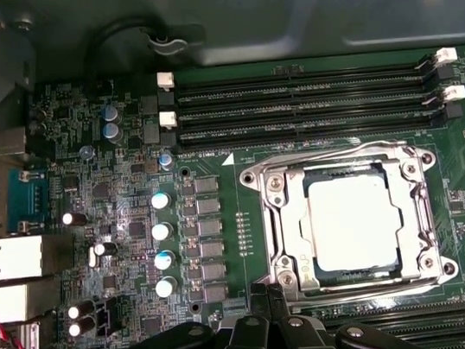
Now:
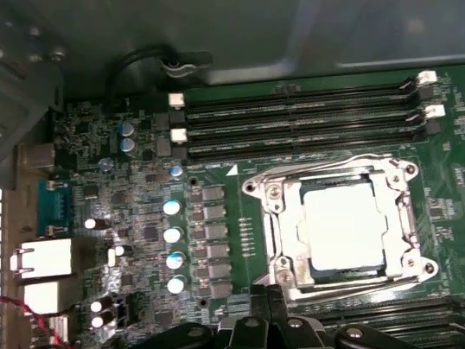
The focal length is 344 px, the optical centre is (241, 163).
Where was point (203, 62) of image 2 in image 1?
[195, 39]
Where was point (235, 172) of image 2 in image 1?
[231, 161]
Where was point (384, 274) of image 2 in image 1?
[398, 275]
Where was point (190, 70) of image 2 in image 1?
[181, 46]
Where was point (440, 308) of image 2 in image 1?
[462, 314]
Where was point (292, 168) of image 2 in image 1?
[295, 156]
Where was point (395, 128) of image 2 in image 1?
[410, 112]
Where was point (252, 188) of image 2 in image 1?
[251, 179]
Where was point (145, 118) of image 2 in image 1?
[131, 102]
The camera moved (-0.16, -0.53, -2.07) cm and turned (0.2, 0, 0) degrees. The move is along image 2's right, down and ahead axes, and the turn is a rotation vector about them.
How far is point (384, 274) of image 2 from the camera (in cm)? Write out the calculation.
In image 1: (398, 275)
Lens distortion: small
With the camera's turn undone = (398, 275) rotated by (-0.2, 0, 0) degrees = (398, 276)
Parallax in x = 398 - 384 = 14 px
Pixels from centre = 398 - 241 = 157 px
Depth = (focal length * move right - pixels from centre * move ahead) / parallax = (344 * (-0.16) - 157 * (-2.07)) / 14 = (-55.04 - (-324.99)) / 14 = 269.95 / 14 = 19.3 cm
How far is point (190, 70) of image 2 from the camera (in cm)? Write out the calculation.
In image 1: (181, 46)
Lens distortion: small
With the camera's turn undone = (181, 46) rotated by (-0.2, 0, 0) degrees = (181, 47)
Parallax in y = 47 - 70 = -23 px
Pixels from centre = 47 - 163 = -116 px
Depth = (focal length * move down - pixels from centre * move ahead) / parallax = (344 * (-0.53) - (-116) * (-2.07)) / (-23) = (-182.32 - 240.12) / (-23) = -422.44 / (-23) = 18.4 cm
